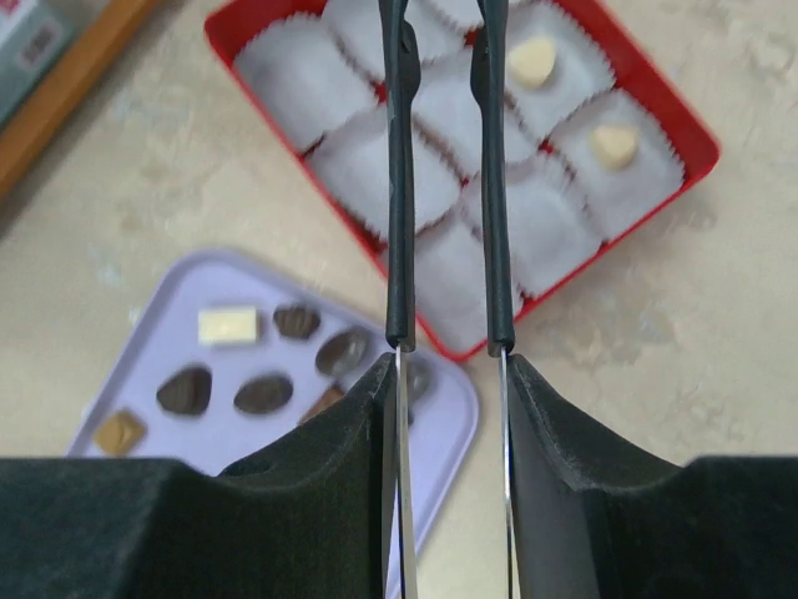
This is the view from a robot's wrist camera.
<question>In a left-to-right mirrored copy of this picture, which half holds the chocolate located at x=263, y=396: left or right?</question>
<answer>Right.</answer>
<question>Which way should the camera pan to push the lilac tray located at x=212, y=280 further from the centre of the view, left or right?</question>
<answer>Right.</answer>
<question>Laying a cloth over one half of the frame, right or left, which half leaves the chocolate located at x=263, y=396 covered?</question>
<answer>Left.</answer>
